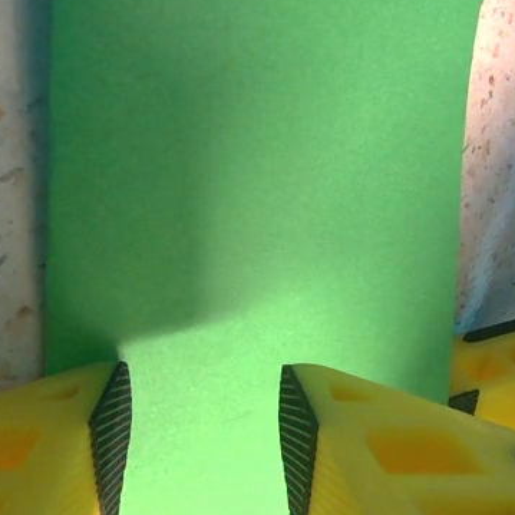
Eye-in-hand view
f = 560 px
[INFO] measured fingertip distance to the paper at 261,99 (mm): 49
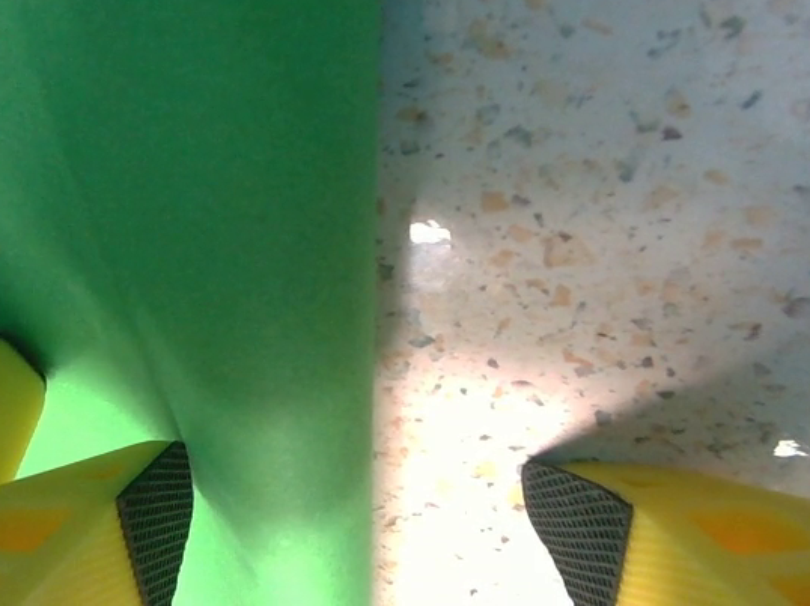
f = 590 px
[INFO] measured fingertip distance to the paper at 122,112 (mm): 64
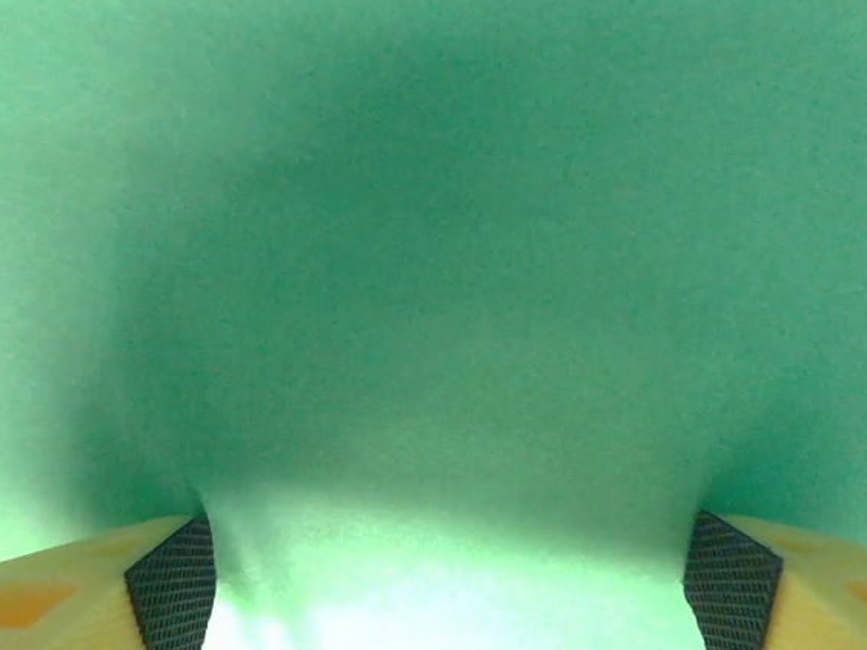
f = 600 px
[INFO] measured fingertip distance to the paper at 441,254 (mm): 46
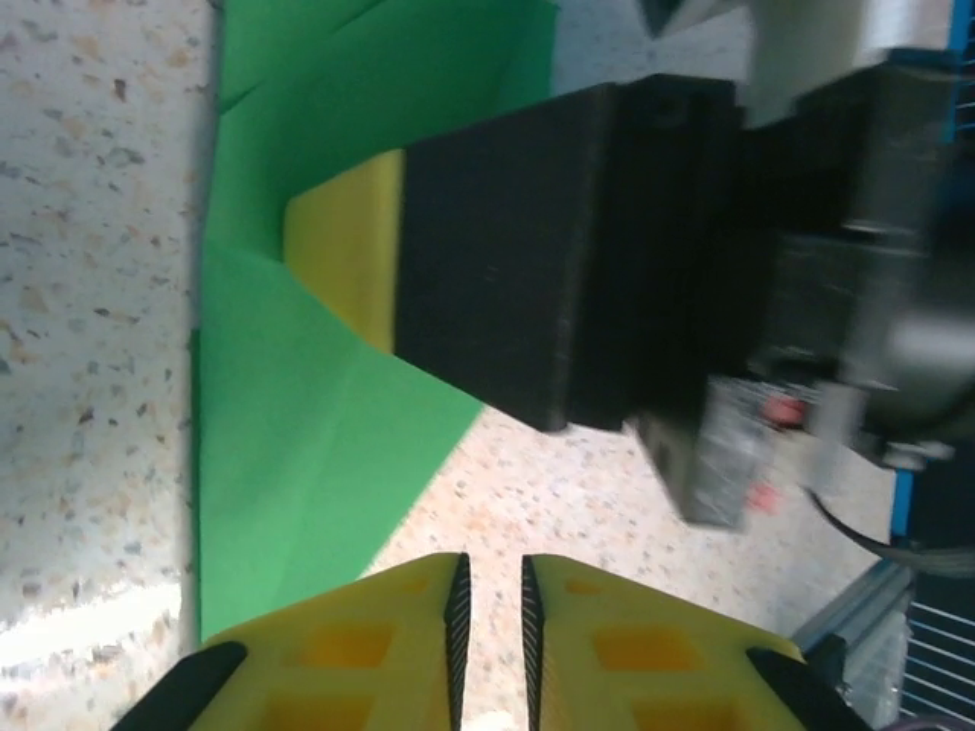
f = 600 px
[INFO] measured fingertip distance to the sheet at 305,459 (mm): 64
